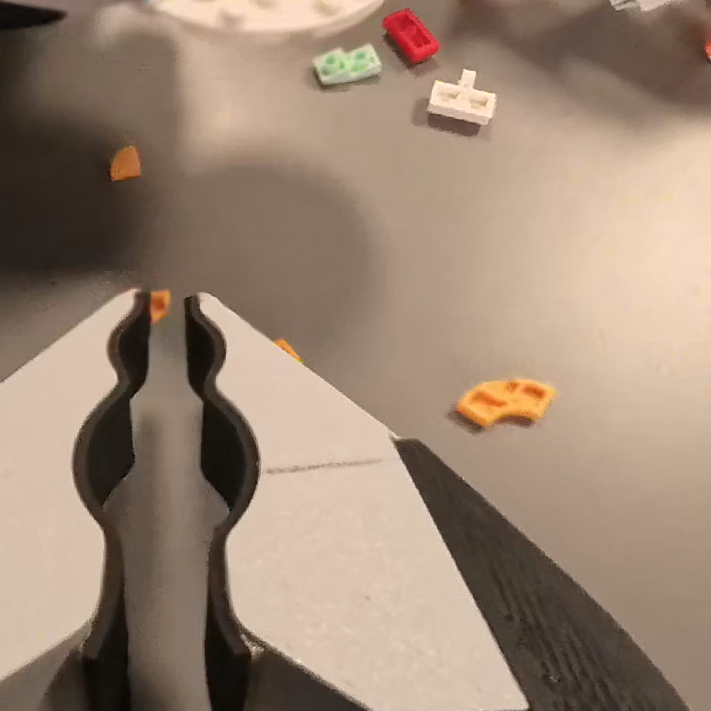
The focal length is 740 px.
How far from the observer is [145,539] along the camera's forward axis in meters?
0.148

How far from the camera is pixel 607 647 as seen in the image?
78 mm

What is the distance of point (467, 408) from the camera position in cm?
17.4

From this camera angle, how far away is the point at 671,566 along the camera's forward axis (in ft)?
0.565

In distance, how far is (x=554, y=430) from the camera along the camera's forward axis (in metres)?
0.180

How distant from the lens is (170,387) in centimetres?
16.4

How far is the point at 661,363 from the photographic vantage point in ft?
0.632

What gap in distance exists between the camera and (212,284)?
177 millimetres

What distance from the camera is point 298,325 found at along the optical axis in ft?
0.581
